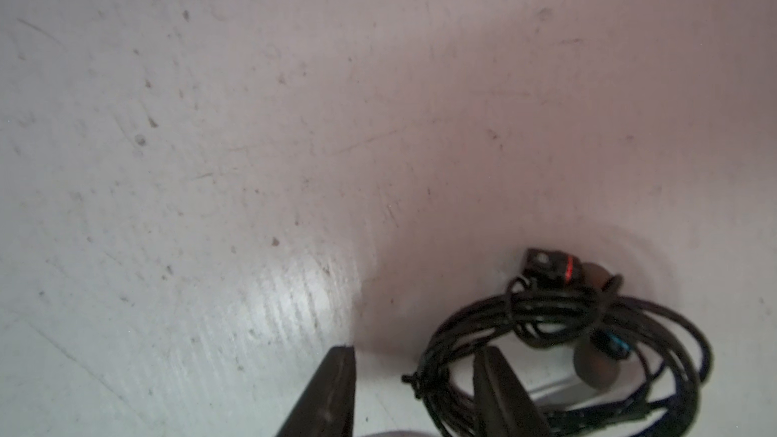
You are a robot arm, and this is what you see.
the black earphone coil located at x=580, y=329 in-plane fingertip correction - Right by 42 mm, up by 13 mm.
